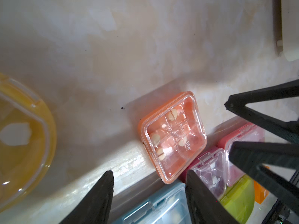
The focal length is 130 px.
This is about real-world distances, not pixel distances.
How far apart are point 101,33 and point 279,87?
0.155 m

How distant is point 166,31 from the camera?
128 mm

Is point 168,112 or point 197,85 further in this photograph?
point 197,85

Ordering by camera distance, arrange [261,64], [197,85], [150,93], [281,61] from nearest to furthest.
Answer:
[150,93] < [197,85] < [261,64] < [281,61]

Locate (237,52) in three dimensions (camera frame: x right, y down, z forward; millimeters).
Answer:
(137, -87, 197)

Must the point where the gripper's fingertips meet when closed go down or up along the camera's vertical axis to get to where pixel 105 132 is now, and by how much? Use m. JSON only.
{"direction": "up", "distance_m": 0.032}

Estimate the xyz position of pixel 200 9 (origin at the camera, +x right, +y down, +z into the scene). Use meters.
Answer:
(0.061, -0.115, 0.149)

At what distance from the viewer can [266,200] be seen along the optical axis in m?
0.324

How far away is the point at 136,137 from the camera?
12.3 cm

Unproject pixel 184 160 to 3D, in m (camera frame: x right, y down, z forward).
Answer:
(0.038, 0.050, 0.140)

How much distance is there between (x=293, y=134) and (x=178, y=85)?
11.5 centimetres

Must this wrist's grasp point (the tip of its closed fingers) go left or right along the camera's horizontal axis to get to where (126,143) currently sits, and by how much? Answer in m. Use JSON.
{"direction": "left", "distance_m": 0.020}

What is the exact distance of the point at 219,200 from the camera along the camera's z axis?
0.633ft

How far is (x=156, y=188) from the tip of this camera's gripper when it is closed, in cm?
5.6

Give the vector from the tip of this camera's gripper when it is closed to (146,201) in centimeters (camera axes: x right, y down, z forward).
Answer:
(0.0, 3.1, 2.4)

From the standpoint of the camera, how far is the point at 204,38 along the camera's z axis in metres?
0.158

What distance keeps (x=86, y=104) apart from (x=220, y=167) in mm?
178

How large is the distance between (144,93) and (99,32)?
60 millimetres

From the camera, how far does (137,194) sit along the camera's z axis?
0.131 m

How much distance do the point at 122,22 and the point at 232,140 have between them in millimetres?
194

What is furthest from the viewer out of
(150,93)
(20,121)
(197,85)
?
(197,85)

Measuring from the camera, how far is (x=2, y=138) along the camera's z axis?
0.230 feet

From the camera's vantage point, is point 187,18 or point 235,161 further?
point 187,18

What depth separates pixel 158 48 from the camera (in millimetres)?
126

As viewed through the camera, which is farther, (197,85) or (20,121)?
(197,85)

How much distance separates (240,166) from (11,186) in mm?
143

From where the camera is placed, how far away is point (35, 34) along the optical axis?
0.259 ft
